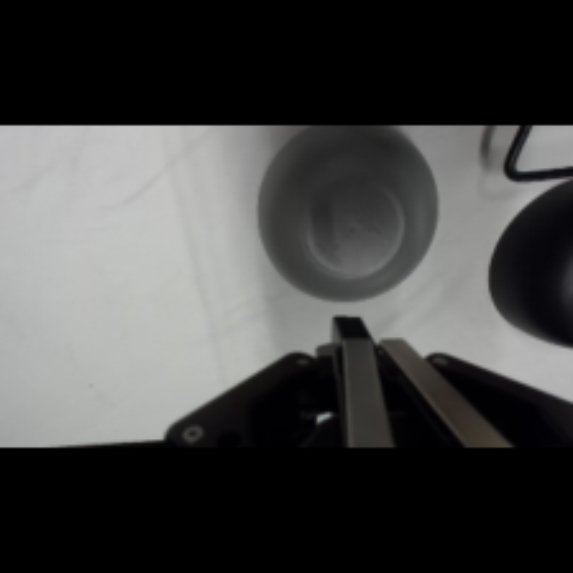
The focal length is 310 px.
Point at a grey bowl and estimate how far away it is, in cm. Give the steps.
Position in the image: (346, 213)
Edges: (259, 213), (436, 213)
Apparent span = 436 − 259 = 177 px
True span ≈ 15.6 cm
Distance from the camera = focal length × true span / apparent span = 310 × 15.6 / 177 = 27.3 cm
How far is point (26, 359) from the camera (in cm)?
39.8
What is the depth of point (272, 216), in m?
0.270
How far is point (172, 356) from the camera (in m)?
0.387
